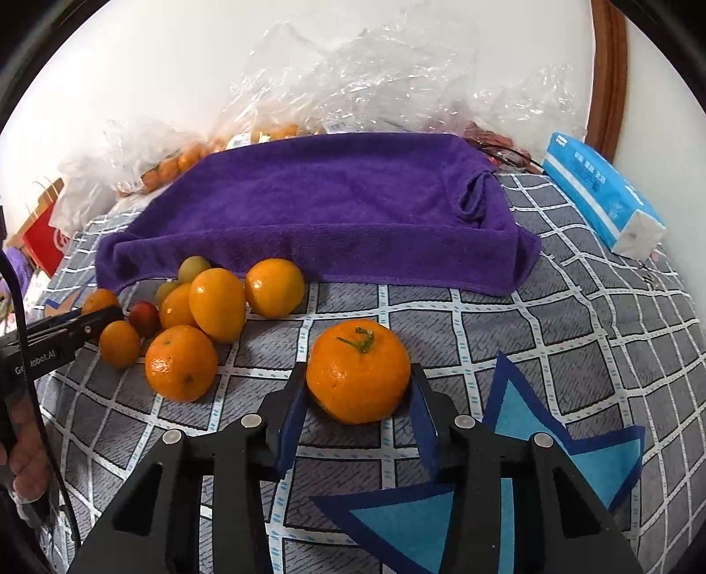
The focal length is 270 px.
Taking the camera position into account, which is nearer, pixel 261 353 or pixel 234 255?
pixel 261 353

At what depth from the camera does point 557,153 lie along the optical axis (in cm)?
21.5

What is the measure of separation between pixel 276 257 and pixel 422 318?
92 mm

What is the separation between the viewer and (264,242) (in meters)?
0.153

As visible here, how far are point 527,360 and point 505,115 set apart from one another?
38.6cm

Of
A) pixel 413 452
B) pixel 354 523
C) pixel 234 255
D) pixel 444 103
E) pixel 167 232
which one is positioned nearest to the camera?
pixel 354 523

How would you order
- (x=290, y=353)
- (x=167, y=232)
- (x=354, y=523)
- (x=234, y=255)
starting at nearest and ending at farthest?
(x=354, y=523) < (x=290, y=353) < (x=234, y=255) < (x=167, y=232)

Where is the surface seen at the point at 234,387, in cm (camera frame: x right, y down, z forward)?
(-6.3, 4.4, 12.4)

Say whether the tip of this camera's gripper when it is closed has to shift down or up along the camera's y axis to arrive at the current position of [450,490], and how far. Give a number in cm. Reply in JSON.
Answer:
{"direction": "down", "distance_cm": 3.8}

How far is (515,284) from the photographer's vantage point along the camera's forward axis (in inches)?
5.92

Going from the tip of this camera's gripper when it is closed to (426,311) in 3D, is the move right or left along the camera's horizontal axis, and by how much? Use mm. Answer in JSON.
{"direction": "right", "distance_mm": 36}

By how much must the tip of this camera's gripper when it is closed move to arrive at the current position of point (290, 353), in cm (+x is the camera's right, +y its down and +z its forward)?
(-3.6, -0.9, 0.7)

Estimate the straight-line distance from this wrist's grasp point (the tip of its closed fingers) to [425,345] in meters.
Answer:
0.036

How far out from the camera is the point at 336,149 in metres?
0.286

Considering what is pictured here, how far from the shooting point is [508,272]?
14.1 cm

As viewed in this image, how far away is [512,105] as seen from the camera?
287 millimetres

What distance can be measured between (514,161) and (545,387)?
297mm

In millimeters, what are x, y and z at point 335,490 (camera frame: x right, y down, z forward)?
(-9, 75, 89)

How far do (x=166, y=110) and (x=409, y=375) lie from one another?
2.131ft

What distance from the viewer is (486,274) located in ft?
0.474

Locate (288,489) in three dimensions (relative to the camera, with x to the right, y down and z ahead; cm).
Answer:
(-2.8, 7.7, 8.8)

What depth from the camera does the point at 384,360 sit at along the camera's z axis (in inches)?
3.73

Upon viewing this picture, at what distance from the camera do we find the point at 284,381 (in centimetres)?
12.6

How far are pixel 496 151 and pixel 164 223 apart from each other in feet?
1.307

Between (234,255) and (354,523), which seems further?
(234,255)

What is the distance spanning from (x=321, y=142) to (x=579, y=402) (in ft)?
1.121

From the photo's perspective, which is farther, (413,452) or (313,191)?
(313,191)
